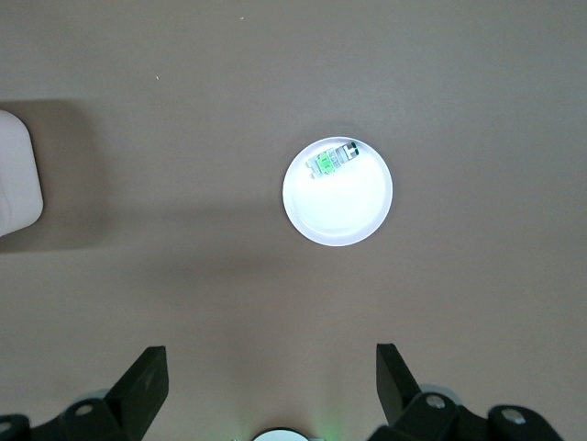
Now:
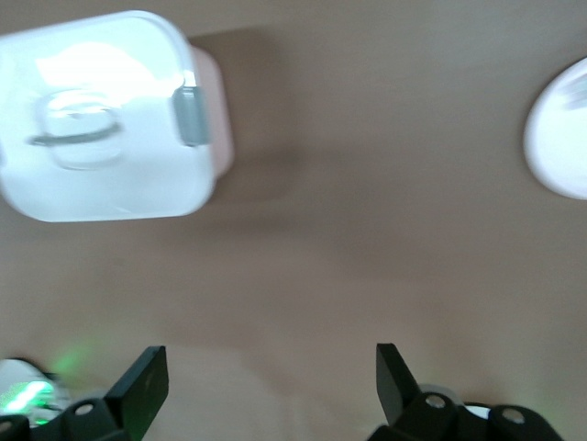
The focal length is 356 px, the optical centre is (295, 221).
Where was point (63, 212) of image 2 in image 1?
out of view
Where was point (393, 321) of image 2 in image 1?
[202, 356]
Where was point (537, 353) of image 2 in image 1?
[320, 375]
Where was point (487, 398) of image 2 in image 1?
[288, 421]
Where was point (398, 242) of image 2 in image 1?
[198, 284]
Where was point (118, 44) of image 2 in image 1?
out of view
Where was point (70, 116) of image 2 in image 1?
out of view
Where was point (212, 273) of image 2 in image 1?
[26, 321]
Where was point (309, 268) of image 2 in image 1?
[122, 311]
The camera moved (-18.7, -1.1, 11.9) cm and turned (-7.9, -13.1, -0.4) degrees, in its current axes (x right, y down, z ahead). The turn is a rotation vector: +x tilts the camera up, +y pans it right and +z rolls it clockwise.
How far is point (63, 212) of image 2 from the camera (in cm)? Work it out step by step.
Match in image 1: out of view, so can't triangulate
Depth by eye ~ 50.2 cm
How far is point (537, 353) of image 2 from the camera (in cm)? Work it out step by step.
Match in image 1: (320, 375)
Lens distortion: small
Corrected for the turn = (320, 375) rotated by (7.9, 13.1, 0.4) degrees = (400, 325)
Disparity in x = 400 - 537 = -137 px
Pixels from centre = 400 - 295 = 105 px
Depth = (focal length * move right - pixels from centre * move ahead) / disparity = (356 * (-18.7) - 105 * 11.9) / (-137) = (-6657.2 - 1249.5) / (-137) = -7906.7 / (-137) = 57.7 cm
